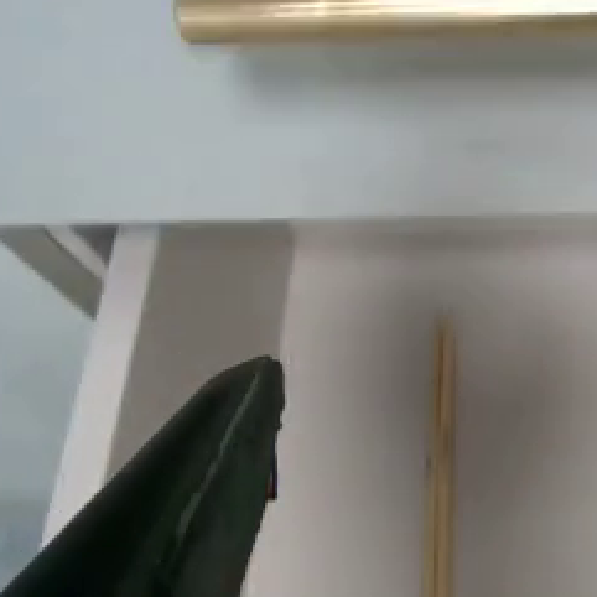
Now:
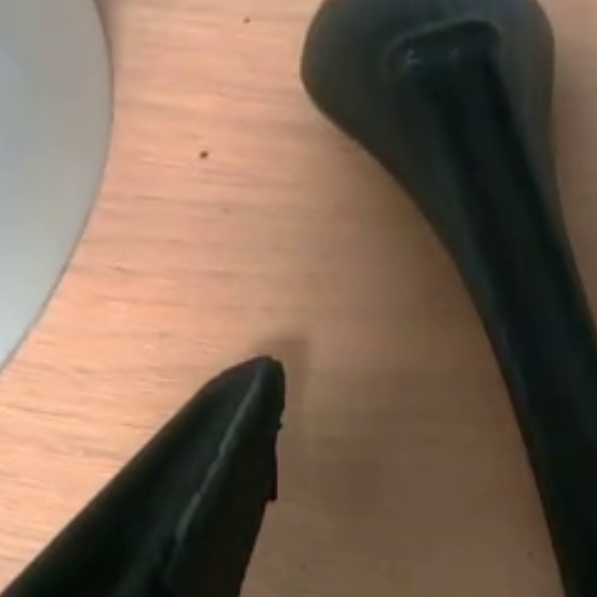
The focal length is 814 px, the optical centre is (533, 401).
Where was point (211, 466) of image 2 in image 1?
on the gripper
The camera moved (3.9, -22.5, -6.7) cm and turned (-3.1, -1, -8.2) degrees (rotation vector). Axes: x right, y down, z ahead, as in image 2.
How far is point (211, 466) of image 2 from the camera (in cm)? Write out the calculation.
Same point in image 1: it moves with the camera, so can't triangulate
Estimated depth ≈ 9.6 cm
